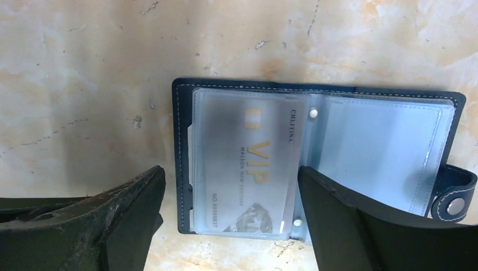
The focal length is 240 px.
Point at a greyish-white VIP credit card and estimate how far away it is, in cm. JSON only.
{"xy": [248, 123], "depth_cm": 13.8}
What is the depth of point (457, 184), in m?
0.136
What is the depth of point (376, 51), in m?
0.132
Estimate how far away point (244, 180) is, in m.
0.147
